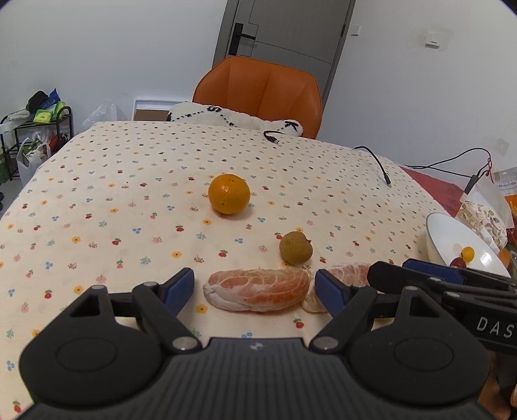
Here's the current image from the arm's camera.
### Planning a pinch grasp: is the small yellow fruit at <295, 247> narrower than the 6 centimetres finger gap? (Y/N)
Y.

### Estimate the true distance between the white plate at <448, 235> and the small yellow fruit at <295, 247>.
26 centimetres.

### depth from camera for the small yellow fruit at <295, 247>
19 centimetres.

